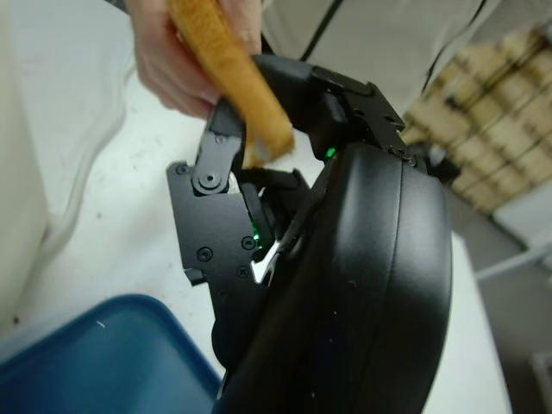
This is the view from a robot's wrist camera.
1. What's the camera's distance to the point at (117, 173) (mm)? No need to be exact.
Roughly 253 millimetres from the viewpoint.
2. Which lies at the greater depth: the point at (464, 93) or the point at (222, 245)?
The point at (464, 93), I'd say.
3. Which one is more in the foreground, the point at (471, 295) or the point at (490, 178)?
The point at (471, 295) is nearer the lens.
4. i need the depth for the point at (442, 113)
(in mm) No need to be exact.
Roughly 2792 millimetres from the viewpoint.
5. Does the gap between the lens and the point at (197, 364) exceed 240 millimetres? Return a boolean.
False
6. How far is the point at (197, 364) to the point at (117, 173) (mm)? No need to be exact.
~186 millimetres
